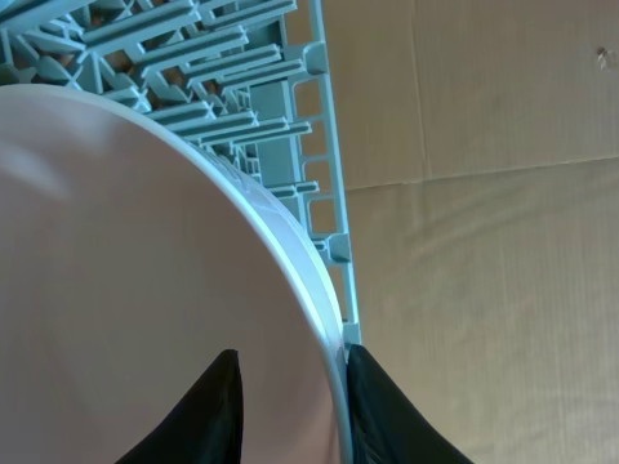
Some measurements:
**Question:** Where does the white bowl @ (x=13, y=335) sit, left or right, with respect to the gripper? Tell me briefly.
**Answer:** Left.

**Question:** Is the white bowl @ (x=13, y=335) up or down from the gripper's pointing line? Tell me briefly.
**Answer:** It's down in the gripper's frame.

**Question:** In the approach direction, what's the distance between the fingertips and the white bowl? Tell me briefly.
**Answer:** Estimated 2.1 in.

